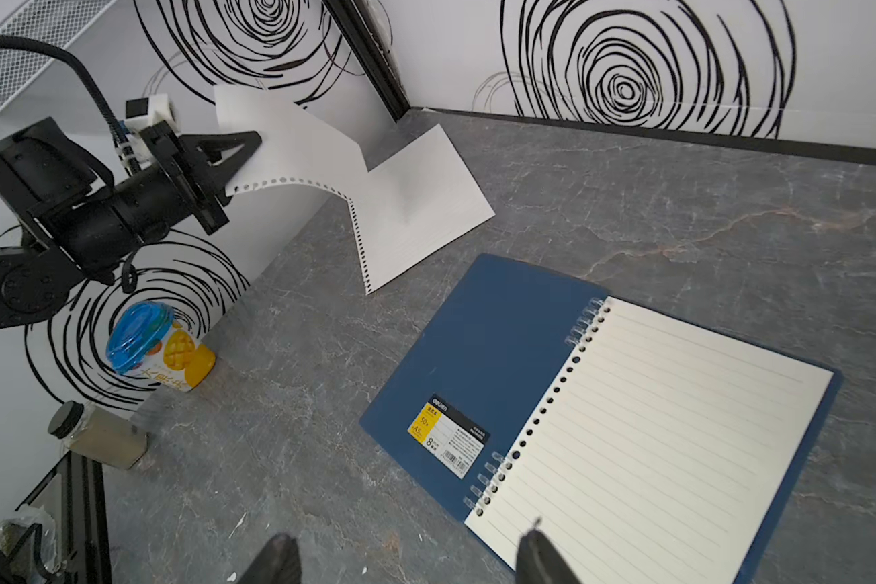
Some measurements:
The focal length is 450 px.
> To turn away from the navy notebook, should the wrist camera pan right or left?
left
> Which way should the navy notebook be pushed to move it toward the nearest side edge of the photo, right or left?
right
